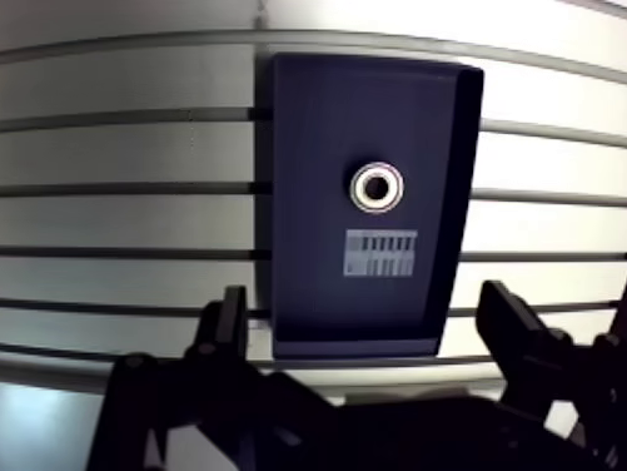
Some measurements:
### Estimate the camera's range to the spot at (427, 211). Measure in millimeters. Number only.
325

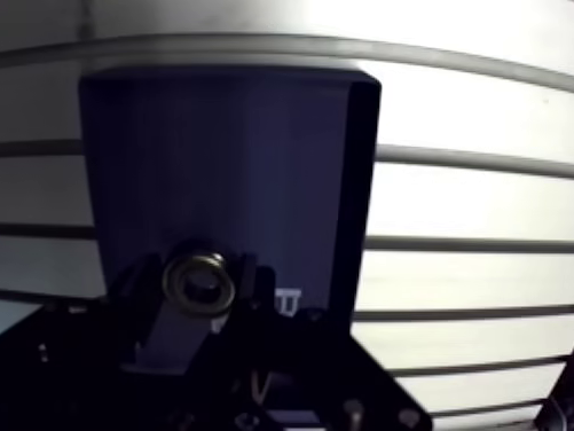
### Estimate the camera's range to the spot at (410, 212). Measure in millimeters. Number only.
225

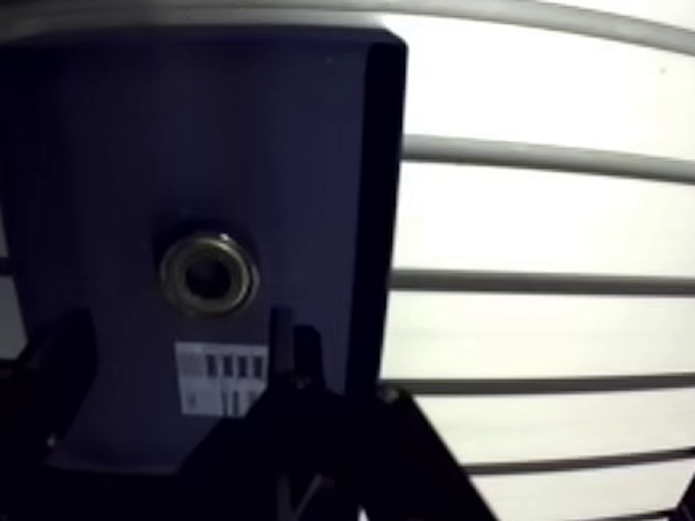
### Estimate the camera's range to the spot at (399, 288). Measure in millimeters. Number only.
232

